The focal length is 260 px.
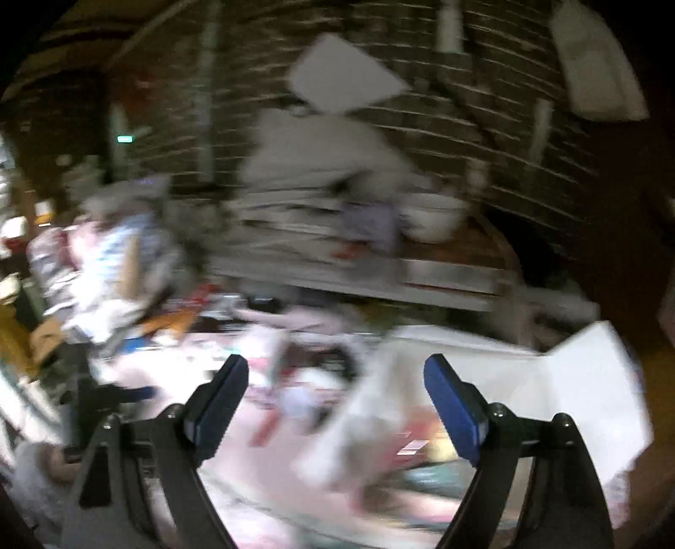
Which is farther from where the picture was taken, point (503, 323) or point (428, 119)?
point (428, 119)

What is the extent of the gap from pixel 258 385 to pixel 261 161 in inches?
17.87

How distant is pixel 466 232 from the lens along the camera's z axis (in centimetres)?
40.9

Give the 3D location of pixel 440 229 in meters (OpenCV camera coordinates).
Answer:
(0.156, -0.085, 0.362)

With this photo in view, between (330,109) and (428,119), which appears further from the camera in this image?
(330,109)

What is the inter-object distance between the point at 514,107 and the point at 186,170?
1.129 meters

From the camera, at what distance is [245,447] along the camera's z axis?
0.830 ft

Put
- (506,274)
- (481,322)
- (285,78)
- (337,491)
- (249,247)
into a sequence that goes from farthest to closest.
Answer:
(285,78) > (249,247) > (481,322) > (506,274) > (337,491)

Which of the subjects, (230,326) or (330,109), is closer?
(230,326)

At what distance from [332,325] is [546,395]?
1.051 feet

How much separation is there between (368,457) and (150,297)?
0.441m

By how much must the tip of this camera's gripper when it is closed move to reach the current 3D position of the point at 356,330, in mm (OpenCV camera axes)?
(29, 35, 282)

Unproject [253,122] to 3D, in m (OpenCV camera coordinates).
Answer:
(-0.263, -0.512, 0.661)

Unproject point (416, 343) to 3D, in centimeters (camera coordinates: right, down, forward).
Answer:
(7.4, 5.4, 23.0)

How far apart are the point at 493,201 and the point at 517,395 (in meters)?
0.532

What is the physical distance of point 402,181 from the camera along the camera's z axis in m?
0.470

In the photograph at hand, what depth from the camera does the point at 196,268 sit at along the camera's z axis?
1.632ft

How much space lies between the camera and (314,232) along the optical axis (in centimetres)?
43.6

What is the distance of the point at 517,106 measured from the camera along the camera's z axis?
402 mm

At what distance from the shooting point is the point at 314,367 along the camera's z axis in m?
0.342

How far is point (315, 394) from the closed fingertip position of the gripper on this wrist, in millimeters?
184

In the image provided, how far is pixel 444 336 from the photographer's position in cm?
22.6

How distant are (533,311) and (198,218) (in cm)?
76.2

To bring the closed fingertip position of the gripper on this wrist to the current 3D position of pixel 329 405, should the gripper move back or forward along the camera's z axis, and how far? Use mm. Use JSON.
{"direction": "forward", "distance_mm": 163}

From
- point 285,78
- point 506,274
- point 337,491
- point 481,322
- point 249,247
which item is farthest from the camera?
point 285,78

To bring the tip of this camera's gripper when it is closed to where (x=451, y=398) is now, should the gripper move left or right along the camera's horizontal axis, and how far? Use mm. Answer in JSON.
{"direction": "right", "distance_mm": 42}

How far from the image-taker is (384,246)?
431mm
